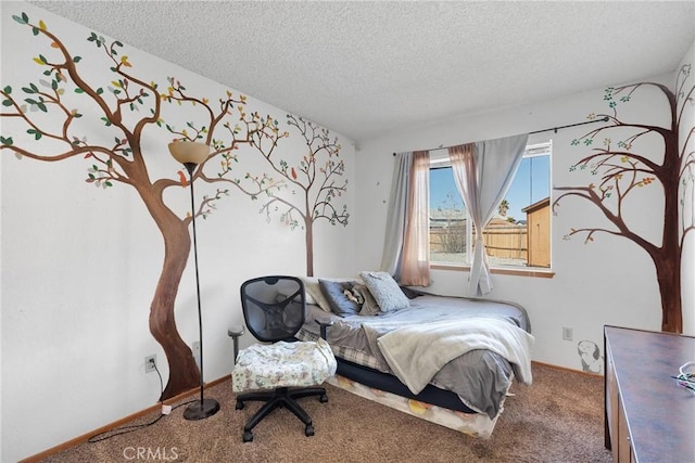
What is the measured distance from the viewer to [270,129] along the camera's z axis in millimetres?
3111

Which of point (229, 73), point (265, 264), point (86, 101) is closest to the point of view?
point (86, 101)

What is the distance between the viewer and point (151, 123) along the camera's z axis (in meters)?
2.26

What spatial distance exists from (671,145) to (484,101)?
1487 mm

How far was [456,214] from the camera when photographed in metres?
3.59

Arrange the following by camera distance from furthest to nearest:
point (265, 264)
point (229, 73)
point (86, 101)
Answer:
point (265, 264), point (229, 73), point (86, 101)

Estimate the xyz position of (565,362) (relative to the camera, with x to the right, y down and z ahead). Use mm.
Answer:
(2028, 1224, 2848)

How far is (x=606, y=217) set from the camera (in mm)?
2705

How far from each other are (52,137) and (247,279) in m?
1.68

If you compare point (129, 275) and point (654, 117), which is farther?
point (654, 117)

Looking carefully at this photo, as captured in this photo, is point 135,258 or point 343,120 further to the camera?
point 343,120

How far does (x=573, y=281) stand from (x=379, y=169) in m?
2.44

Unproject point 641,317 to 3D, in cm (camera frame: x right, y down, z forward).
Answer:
(247, 72, 257)

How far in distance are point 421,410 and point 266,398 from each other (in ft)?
3.60

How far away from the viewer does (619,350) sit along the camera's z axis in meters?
1.37

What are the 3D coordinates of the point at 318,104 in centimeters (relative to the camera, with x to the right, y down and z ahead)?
(-29, -129, 310)

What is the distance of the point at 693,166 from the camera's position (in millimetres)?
2117

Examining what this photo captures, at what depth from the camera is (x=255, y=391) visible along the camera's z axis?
232 cm

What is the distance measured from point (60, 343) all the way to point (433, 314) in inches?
105

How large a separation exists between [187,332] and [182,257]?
1.97ft

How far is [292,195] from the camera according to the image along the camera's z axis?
3.36 m

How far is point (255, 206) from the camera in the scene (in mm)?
2967

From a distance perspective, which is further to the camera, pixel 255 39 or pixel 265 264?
pixel 265 264
